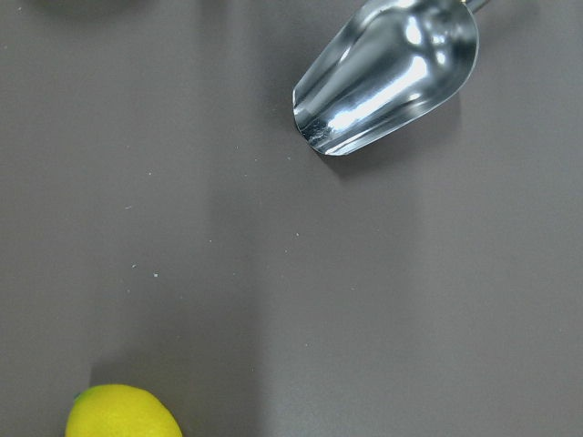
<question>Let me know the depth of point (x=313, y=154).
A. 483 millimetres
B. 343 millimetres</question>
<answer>B. 343 millimetres</answer>
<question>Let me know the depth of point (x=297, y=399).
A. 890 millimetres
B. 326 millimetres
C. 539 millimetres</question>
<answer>B. 326 millimetres</answer>
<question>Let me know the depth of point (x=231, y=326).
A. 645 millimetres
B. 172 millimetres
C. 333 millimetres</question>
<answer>C. 333 millimetres</answer>
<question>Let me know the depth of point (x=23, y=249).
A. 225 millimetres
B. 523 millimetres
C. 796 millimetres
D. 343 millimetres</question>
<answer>D. 343 millimetres</answer>
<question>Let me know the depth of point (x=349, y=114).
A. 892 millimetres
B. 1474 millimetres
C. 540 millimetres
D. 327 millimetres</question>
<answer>D. 327 millimetres</answer>
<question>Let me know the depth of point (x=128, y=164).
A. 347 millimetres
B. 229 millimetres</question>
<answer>A. 347 millimetres</answer>
